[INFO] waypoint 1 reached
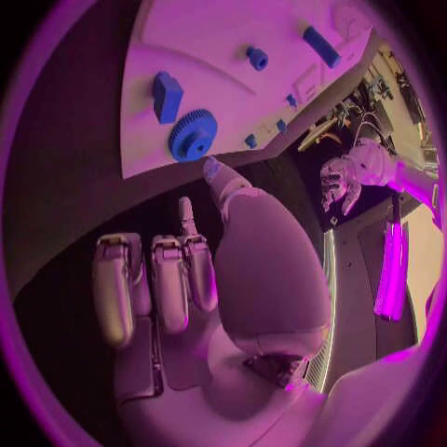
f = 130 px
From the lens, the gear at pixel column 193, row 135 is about 11.5 cm away.
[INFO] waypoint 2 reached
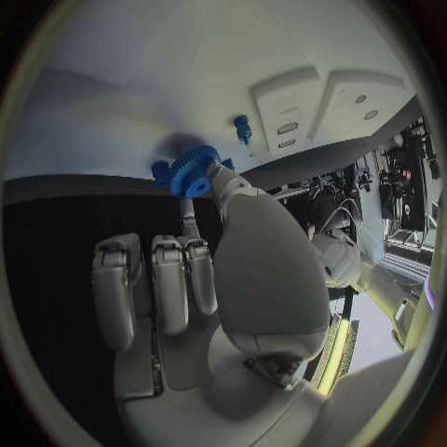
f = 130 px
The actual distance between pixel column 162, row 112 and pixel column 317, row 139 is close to 20.8 cm.
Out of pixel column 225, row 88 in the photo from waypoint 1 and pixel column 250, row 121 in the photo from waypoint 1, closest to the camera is pixel column 225, row 88 in the photo from waypoint 1.
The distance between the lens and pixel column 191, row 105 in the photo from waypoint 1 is 9.6 cm.
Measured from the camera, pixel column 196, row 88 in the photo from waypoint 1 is 8.2 cm away.
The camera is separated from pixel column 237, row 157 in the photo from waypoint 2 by 18.3 cm.
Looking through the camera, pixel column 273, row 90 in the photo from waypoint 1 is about 13.3 cm away.
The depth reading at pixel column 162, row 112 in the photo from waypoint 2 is 7.2 cm.
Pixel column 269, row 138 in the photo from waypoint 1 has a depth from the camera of 31.7 cm.
